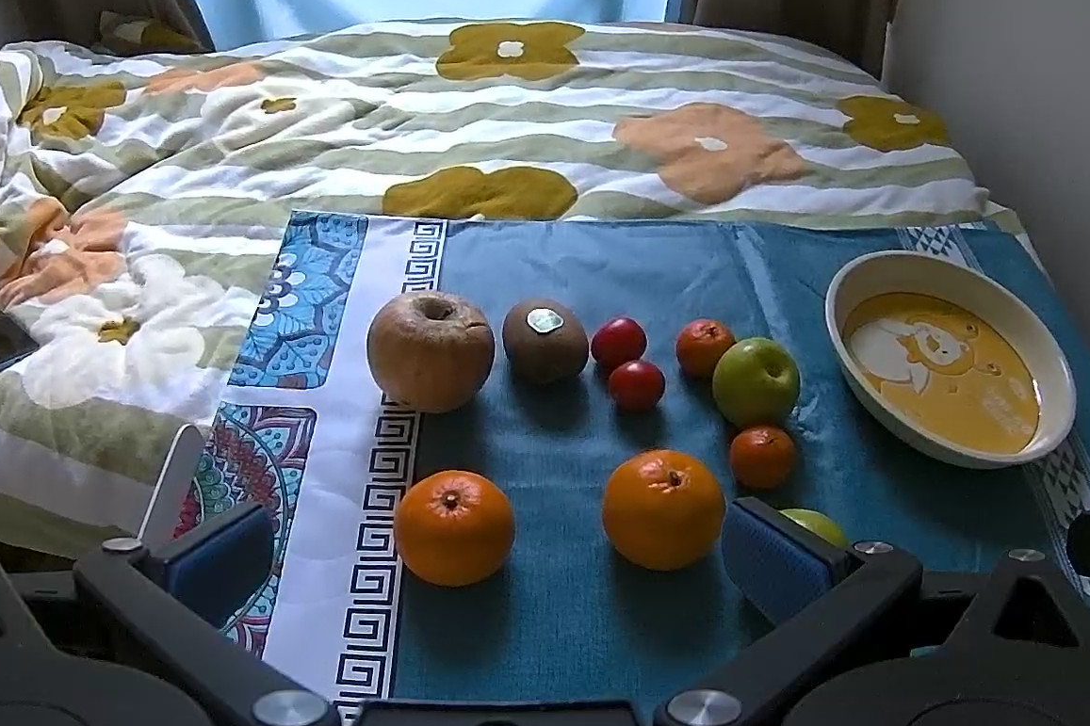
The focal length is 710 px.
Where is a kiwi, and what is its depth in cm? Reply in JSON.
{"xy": [544, 334], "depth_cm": 40.8}
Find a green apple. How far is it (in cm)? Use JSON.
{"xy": [757, 380], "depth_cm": 36.8}
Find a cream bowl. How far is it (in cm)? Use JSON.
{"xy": [873, 275], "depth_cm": 46.3}
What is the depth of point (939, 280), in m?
0.463
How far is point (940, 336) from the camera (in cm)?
44.2
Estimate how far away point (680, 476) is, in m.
0.320
